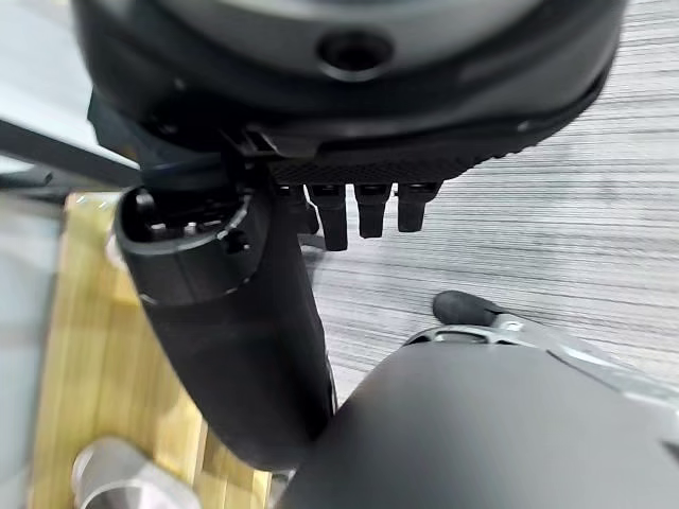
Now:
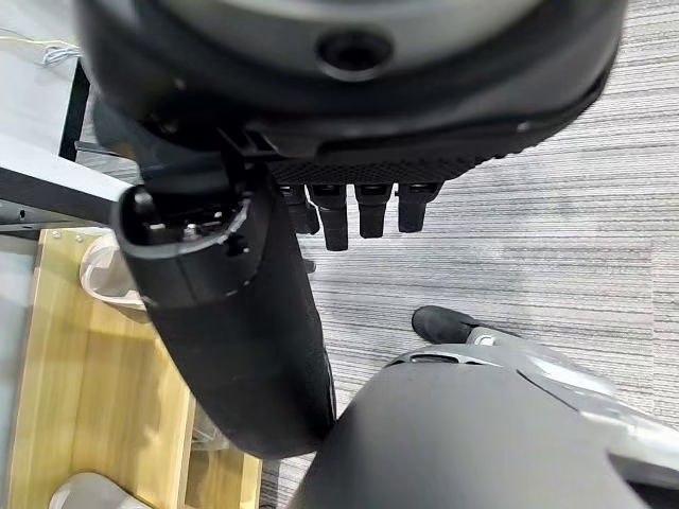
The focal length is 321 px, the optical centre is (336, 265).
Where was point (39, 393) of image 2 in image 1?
[64, 360]
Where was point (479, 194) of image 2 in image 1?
[513, 175]
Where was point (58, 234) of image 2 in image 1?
[84, 201]
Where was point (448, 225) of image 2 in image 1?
[476, 207]
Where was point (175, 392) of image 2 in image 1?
hidden
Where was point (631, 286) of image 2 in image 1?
[671, 280]
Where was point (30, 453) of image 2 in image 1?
[55, 416]
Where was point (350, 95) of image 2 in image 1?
on the gripper
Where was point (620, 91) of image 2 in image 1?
[676, 67]
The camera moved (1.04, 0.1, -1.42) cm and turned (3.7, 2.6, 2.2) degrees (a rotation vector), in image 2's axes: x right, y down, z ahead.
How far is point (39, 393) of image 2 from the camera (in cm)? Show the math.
Same point in image 1: (64, 360)
Lens distortion: small
Without the rotation = (64, 360) rotated by (-3.7, -2.6, -2.2) degrees = (36, 399)
Parallax in y = 399 − 393 = 6 px, too small to triangulate
Estimated depth ≈ 44.6 cm
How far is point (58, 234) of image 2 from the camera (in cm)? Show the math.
Same point in image 1: (84, 201)
Lens distortion: small
Without the rotation = (84, 201) rotated by (-3.7, -2.6, -2.2) degrees = (60, 231)
Parallax in y = 231 − 234 = -3 px, too small to triangulate
Estimated depth ≈ 46.9 cm
